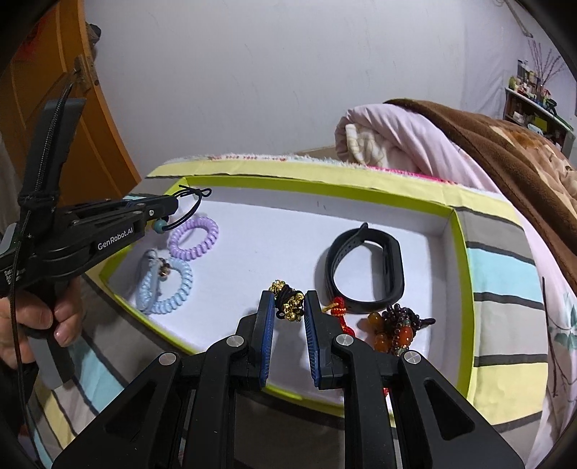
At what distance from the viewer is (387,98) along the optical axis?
3.239 ft

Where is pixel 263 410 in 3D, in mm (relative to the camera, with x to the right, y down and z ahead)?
(-14, 100, 104)

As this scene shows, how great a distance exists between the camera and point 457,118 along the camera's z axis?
13.44 inches

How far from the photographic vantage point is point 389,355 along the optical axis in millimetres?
70

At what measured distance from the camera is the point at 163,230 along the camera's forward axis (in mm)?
179

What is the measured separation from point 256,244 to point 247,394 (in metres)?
0.120

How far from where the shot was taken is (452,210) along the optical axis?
143 mm

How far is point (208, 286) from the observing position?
16.7 cm

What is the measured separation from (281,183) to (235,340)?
0.155 metres

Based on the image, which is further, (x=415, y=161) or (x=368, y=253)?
(x=415, y=161)

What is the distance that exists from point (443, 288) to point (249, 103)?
1.138m

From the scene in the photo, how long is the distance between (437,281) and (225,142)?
119.3 centimetres

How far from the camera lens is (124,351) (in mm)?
133

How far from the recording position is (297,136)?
3.708ft

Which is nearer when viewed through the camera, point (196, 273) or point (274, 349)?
point (274, 349)

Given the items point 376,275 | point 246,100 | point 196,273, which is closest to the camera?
point 376,275

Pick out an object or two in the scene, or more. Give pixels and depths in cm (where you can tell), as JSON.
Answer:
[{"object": "black wristband", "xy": [364, 271], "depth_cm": 15.6}, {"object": "black elastic cord hair tie", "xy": [193, 202]}, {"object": "red knotted cord", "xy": [339, 314]}, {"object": "purple coil tie", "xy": [195, 238]}, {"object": "amber bead bracelet", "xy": [393, 328]}, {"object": "blue coil tie", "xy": [166, 285]}]

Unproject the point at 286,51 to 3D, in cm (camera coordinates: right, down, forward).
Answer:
(-0.1, -90.9, 76.6)
